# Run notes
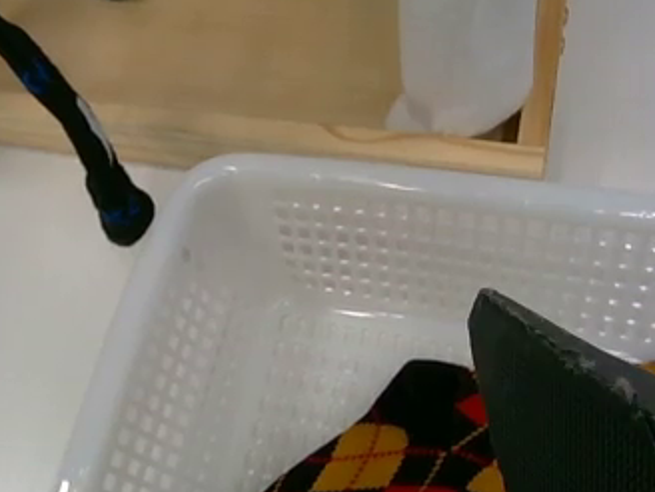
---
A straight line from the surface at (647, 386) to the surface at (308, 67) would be 46.4 cm long.
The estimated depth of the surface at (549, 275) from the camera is 39.4 cm.
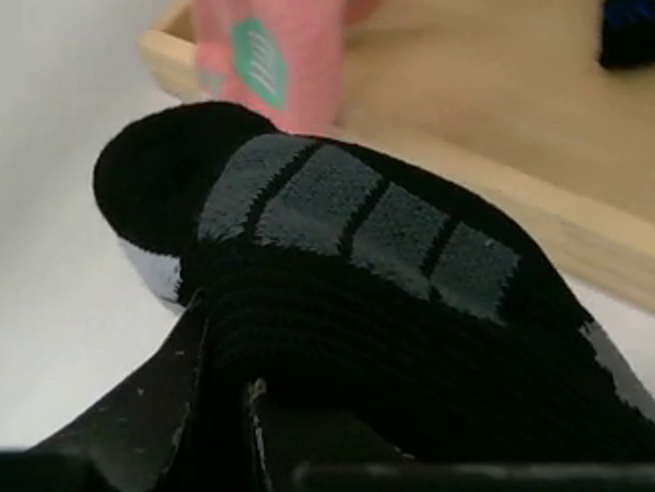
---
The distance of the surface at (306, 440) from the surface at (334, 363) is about 2.1 cm.
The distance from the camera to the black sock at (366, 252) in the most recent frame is 11.1 cm.
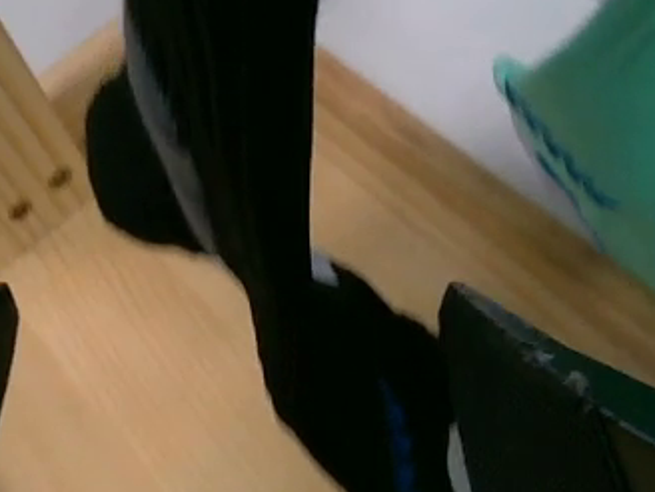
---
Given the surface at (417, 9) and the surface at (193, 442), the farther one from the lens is the surface at (417, 9).
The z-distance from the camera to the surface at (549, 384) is 10.4 cm.
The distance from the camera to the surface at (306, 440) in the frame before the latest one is 8.2 cm.
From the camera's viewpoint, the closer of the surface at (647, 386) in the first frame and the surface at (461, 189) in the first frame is the surface at (647, 386) in the first frame.
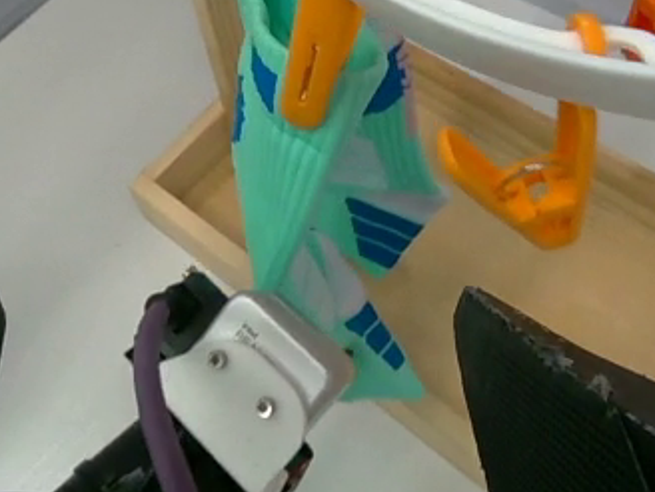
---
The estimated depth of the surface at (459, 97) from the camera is 61.5 cm.
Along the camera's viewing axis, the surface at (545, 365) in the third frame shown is 10.9 cm out.
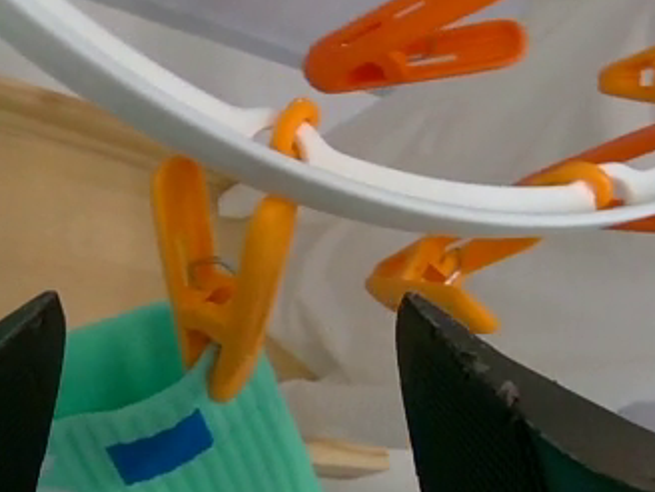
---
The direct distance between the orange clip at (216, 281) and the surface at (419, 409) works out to 7.7 cm.
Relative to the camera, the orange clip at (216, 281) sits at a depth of 19.1 cm.
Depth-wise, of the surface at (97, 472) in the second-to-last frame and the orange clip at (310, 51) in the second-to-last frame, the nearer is the orange clip at (310, 51) in the second-to-last frame.
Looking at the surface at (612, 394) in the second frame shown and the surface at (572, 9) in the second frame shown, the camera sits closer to the surface at (612, 394) in the second frame shown.
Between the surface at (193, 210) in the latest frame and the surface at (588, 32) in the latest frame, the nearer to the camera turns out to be the surface at (193, 210) in the latest frame.
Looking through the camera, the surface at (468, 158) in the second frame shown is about 39.6 cm away.
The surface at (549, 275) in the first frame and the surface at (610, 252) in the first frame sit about 3.2 cm from each other.
